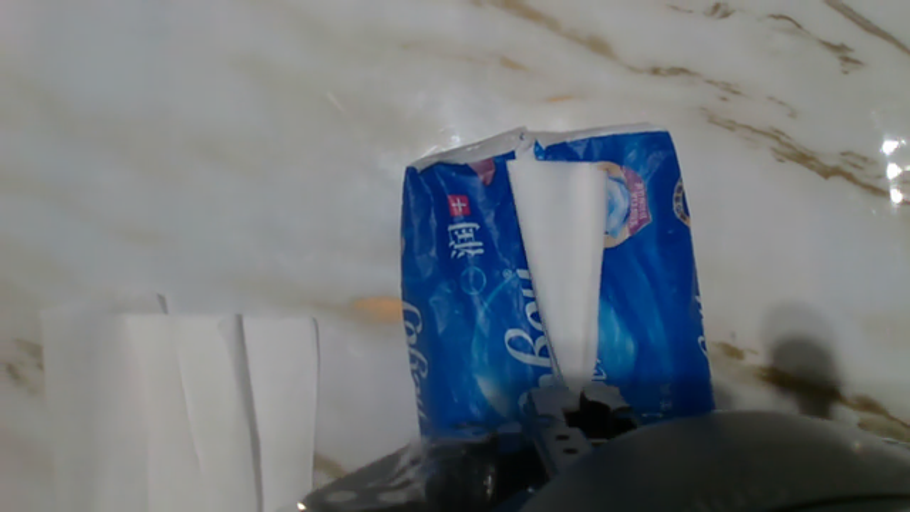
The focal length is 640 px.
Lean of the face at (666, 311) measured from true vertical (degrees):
68
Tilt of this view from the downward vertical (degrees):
4
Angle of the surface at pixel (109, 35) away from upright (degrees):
90
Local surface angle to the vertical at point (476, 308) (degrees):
76
